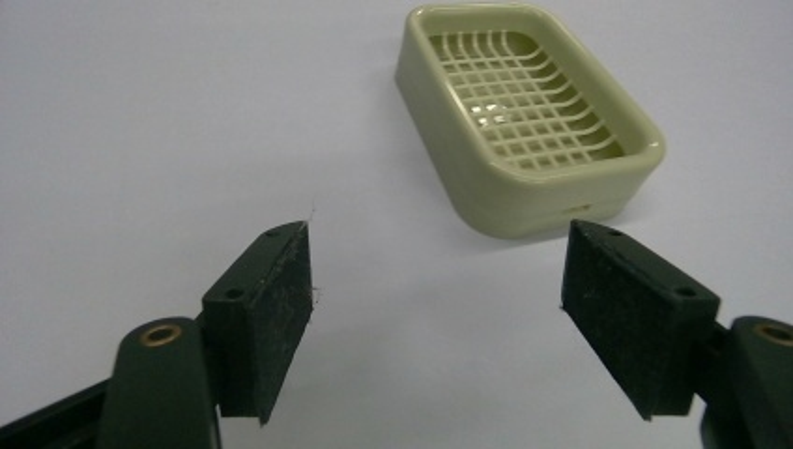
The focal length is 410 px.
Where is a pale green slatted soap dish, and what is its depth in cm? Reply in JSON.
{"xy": [543, 143], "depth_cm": 17.7}
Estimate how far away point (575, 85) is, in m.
0.196
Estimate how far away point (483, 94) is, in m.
0.193
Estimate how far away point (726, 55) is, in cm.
27.9
